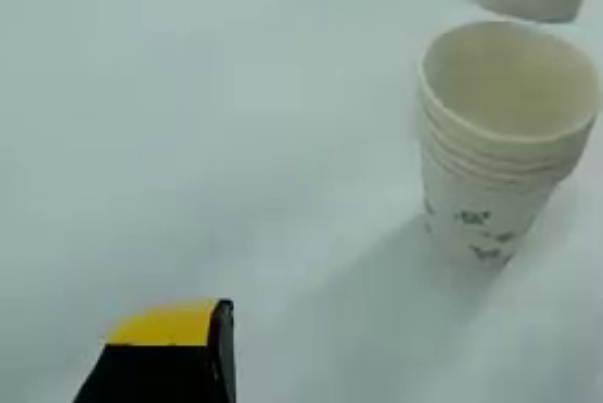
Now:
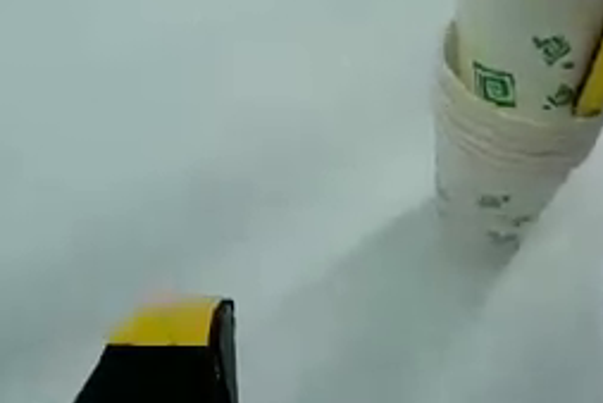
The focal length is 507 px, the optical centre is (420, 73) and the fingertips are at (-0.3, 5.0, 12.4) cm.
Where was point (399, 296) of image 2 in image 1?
[391, 309]
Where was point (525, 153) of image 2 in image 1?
[510, 172]
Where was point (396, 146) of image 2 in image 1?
[385, 162]
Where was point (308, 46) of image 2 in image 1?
[298, 64]
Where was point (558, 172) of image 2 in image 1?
[545, 186]
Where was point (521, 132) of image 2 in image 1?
[506, 151]
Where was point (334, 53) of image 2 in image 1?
[324, 70]
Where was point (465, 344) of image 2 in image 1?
[459, 354]
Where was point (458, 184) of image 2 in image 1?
[444, 202]
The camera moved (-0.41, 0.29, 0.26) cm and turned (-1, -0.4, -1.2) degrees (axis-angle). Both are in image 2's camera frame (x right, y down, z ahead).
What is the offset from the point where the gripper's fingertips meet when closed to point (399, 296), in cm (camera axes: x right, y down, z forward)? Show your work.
In image 1: (391, 309)
Lens distortion: too large to triangulate
Estimated depth ≈ 22.4 cm
Right of the camera ≈ -1.0 cm
Down from the camera ≈ 10.6 cm
Offset = (right, down, depth) - fingertips = (-1.0, 10.6, 22.4) - (-0.3, 5.0, 12.4) = (-0.7, 5.6, 10.0) cm
Would closing now pinch that exact spot? no
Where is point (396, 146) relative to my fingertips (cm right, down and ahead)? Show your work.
In image 1: (385, 162)
Lens distortion: small
Without the rotation = (385, 162) rotated by (1, 0.4, 1.2) degrees = (387, 152)
Disparity in x = 387 - 396 = -9 px, too small to triangulate
Estimated depth ≈ 29.7 cm
Right of the camera = (x - centre x) * depth / focal length = (396 - 420) * 29.7 / 507 = -1.4 cm
Down from the camera = (y - centre y) * depth / focal length = (146 - 73) * 29.7 / 507 = 4.3 cm
Offset = (right, down, depth) - fingertips = (-1.4, 4.3, 29.7) - (-0.3, 5.0, 12.4) = (-1.1, -0.7, 17.3) cm
Would closing now pinch that exact spot? no
